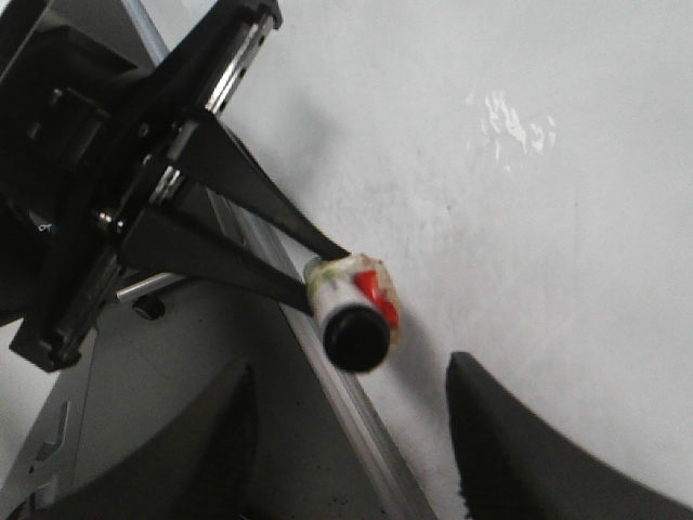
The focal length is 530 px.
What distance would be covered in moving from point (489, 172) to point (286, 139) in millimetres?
146

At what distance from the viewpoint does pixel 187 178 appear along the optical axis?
7.72 inches

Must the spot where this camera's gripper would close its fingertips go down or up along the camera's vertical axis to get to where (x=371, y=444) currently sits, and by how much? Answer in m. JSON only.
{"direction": "down", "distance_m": 0.059}

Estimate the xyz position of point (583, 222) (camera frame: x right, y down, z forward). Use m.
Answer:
(0.084, -0.009, 0.193)

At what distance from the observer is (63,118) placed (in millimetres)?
171

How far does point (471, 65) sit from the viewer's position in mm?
232

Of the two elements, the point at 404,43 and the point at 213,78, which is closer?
the point at 213,78

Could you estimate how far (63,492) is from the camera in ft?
1.570

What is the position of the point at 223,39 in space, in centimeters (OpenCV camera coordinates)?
(-4.6, -7.5, 19.2)

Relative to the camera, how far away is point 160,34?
1.525ft

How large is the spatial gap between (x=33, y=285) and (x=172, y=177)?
10.9cm

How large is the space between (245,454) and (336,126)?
0.718 feet

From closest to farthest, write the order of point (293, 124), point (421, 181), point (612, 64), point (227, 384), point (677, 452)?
point (227, 384)
point (677, 452)
point (612, 64)
point (421, 181)
point (293, 124)

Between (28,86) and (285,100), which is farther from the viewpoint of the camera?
(285,100)

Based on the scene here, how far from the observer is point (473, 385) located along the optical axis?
3.70 inches

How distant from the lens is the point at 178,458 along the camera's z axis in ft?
0.243

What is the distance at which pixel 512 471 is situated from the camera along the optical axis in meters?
0.074

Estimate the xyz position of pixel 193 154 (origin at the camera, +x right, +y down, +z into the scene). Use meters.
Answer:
(-0.054, -0.032, 0.181)

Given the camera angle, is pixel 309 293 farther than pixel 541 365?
No

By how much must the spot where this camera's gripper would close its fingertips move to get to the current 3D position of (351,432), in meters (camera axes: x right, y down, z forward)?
(0.000, 0.056, 0.138)

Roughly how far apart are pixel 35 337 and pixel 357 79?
191mm

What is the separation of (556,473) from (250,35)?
179 millimetres

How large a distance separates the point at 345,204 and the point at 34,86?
14.9cm

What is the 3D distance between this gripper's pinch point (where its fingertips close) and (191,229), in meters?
0.095

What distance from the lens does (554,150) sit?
203 millimetres

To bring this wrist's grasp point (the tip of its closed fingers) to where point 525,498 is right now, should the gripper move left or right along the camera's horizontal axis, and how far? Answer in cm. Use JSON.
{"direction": "right", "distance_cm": 2.2}

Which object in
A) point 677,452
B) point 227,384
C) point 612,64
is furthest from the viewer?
point 612,64
